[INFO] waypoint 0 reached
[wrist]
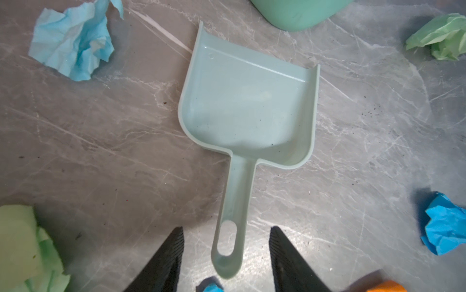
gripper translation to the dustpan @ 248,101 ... right 2.3 centimetres, up 4.9 centimetres, forward 10.5 centimetres
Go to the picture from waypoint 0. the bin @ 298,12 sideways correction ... right 6.9 centimetres
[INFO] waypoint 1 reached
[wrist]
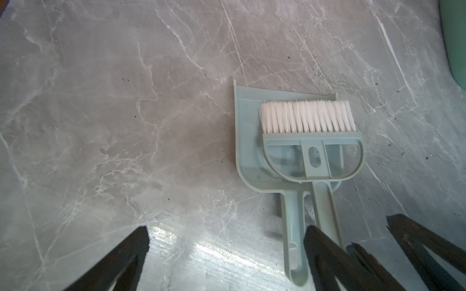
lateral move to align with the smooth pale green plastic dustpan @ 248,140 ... right 2.7 centimetres
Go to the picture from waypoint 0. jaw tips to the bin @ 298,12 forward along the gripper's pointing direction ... 12.7 centimetres
